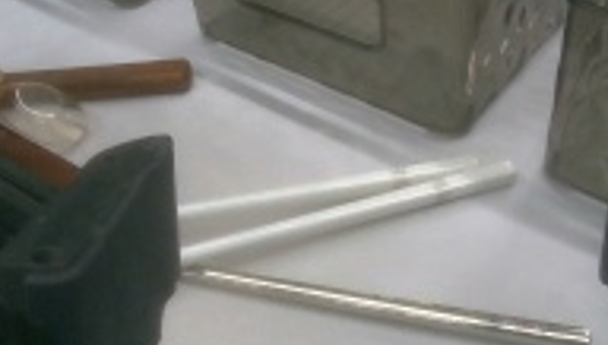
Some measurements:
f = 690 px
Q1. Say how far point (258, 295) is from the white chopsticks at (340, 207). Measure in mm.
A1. 45

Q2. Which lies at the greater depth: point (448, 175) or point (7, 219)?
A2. point (448, 175)

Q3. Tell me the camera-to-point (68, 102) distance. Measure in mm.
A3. 310

